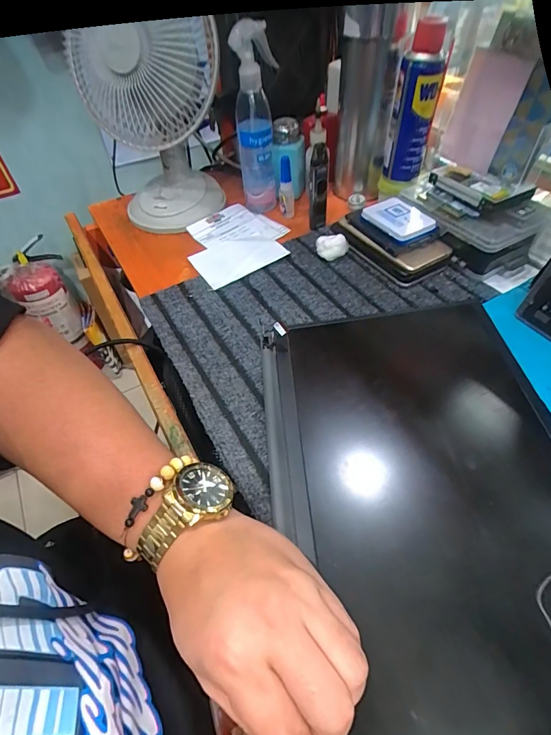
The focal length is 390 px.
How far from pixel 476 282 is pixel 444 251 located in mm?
54

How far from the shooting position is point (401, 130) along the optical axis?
50.4 cm

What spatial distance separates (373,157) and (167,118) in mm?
296

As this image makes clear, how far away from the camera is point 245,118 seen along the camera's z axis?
529 millimetres

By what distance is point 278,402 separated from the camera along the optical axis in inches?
14.41

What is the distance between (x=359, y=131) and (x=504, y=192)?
227 millimetres

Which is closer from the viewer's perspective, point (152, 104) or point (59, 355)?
point (59, 355)

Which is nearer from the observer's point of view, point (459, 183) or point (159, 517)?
point (159, 517)

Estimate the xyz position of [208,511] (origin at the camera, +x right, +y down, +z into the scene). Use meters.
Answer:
(-0.044, 0.095, 0.257)

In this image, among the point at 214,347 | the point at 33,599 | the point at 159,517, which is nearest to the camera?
the point at 33,599

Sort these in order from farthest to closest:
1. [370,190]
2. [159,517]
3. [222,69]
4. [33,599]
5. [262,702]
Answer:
[370,190]
[222,69]
[159,517]
[33,599]
[262,702]

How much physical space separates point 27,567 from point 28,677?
0.189 feet

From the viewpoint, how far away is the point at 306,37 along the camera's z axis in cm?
52.8

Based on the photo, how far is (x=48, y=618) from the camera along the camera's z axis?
0.215 m

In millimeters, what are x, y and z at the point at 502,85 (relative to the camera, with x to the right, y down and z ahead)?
(327, -405, 558)

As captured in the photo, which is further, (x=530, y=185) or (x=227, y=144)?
(x=227, y=144)

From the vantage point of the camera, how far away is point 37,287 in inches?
45.32

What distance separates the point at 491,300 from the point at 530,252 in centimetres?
11.1

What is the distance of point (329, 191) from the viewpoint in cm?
61.9

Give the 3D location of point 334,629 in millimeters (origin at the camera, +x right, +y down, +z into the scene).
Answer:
(31, 138, 205)

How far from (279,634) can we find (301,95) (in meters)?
0.665

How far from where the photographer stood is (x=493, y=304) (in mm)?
436

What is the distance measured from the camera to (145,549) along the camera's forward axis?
0.256 m
